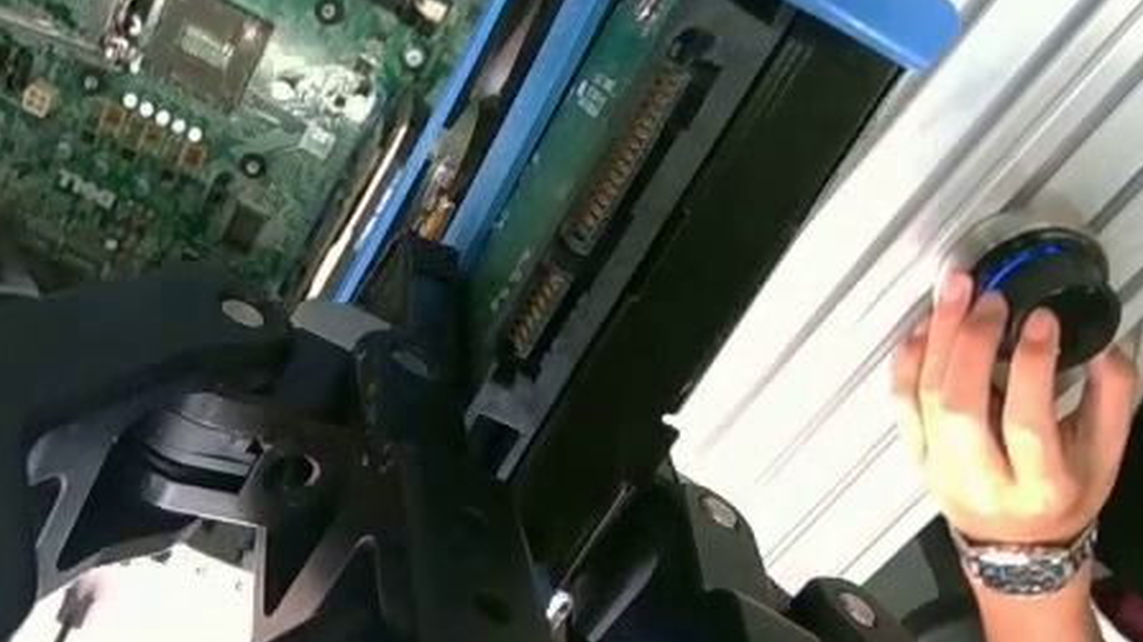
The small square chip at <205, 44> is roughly 0.041 m across.
